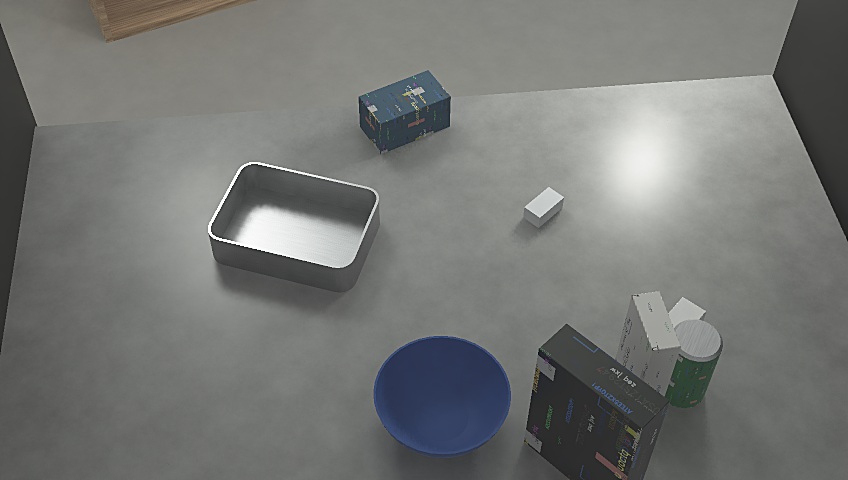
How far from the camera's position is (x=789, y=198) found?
1761 millimetres

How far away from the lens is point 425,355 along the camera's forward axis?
1519 mm

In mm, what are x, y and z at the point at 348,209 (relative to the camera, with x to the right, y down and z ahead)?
(-117, -47, 1733)

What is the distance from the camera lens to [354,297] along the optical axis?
1630 millimetres

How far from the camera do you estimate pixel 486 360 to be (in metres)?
1.50

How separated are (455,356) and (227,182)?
0.50 meters

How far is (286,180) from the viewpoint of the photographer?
67.98 inches

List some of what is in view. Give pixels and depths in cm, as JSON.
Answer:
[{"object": "block", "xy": [543, 207], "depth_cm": 171.2}, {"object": "can", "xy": [694, 362], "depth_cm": 142.7}]

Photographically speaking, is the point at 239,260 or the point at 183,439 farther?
the point at 239,260

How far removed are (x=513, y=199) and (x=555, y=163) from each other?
0.11 metres

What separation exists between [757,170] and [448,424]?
68.8cm

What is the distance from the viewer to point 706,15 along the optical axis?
3.02 metres

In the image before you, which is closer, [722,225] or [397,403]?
[397,403]

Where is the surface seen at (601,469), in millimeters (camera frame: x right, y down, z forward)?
(217, 280, 1369)

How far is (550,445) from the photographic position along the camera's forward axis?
1.43 meters

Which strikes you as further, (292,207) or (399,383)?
(292,207)

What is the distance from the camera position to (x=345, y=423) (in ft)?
4.91

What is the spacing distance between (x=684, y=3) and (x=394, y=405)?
6.340ft
